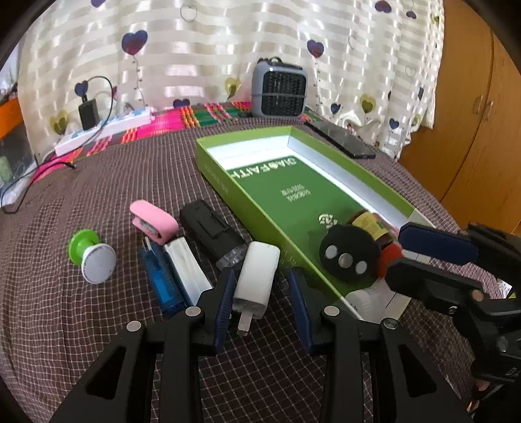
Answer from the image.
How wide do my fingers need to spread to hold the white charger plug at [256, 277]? About 1.9 centimeters across.
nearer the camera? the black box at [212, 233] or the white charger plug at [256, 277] The nearer one is the white charger plug.
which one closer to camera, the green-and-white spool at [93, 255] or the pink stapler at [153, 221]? The green-and-white spool is closest.
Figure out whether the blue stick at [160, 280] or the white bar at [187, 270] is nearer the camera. The blue stick is in front.
